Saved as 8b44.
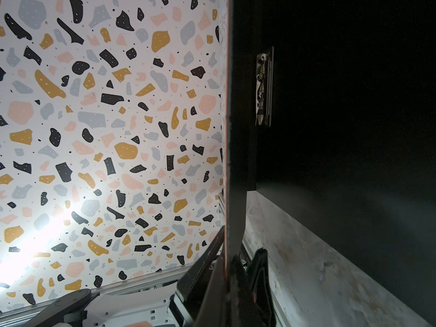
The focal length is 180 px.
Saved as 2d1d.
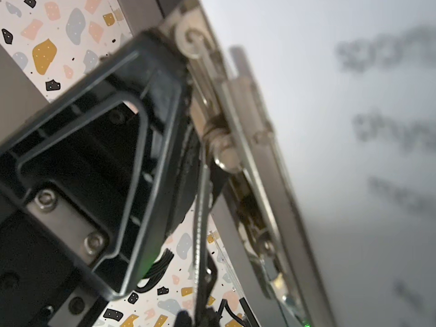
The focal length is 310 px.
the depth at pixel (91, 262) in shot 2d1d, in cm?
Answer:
10.5 cm
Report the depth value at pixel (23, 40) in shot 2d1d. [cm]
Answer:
55.4 cm
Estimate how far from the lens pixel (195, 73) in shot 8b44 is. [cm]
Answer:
57.3 cm
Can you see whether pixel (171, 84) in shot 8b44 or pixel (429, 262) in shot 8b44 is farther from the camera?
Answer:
Pixel (171, 84) in shot 8b44
